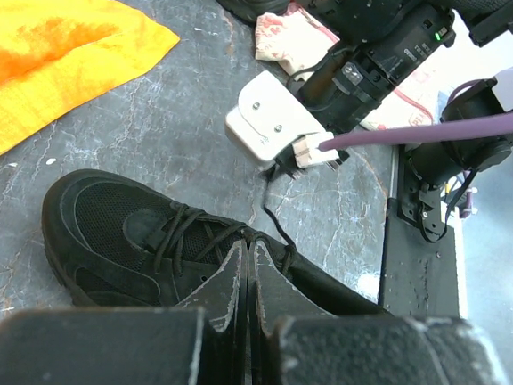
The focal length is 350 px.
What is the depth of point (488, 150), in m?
0.397
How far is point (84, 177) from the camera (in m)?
0.241
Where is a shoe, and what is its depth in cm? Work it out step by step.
Position in the image: (246, 4)
Edges: (223, 6), (287, 6)
Size in the image = 287 − 223 = 64 px
Physical size ≈ 9.1 cm
Depth = focal length × physical size / size in the image = 350 × 9.1 / 64 = 49.8 cm
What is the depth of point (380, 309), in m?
0.237
